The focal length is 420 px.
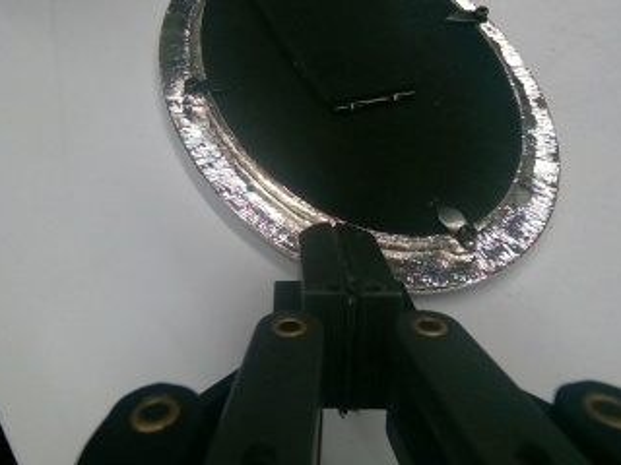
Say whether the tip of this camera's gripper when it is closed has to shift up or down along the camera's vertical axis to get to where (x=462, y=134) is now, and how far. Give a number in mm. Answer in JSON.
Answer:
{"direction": "up", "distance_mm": 35}

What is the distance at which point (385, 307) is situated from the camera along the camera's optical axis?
0.240ft

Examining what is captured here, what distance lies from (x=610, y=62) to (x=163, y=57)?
0.172m

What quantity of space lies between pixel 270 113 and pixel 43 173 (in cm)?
7.3

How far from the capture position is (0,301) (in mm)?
107

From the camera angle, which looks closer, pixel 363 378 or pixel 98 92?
pixel 363 378

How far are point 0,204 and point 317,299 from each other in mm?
106

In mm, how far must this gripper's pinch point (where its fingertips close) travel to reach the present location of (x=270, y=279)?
18

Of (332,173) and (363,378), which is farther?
(332,173)

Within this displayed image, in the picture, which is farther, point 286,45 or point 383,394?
point 286,45

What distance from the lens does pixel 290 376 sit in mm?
57

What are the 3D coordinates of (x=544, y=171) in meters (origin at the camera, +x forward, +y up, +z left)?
(0.137, 0.020, -0.075)

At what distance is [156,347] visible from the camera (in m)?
0.104

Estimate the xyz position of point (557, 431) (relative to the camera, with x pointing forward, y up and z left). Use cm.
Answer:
(4.7, -2.2, -2.7)

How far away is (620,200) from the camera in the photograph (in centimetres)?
13.5

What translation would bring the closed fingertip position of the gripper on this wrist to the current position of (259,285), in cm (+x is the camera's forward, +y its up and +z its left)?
(0.1, -0.8, 1.9)

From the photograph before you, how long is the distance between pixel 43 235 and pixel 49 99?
5.5 centimetres

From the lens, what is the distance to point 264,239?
0.113m

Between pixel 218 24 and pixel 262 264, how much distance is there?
0.100m

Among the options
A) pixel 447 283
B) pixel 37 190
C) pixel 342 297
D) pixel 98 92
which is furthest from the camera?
pixel 98 92

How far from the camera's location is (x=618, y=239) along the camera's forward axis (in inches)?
5.05

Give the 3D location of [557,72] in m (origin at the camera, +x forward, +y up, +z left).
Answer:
(0.164, 0.062, -0.095)

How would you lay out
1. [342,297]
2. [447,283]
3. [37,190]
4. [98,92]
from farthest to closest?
[98,92], [37,190], [447,283], [342,297]

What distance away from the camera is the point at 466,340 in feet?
0.213

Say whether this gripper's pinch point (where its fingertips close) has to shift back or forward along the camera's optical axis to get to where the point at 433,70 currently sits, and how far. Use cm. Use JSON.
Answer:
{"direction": "forward", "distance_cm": 3.3}

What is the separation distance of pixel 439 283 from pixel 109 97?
0.411 feet

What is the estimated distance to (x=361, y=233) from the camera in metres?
0.095
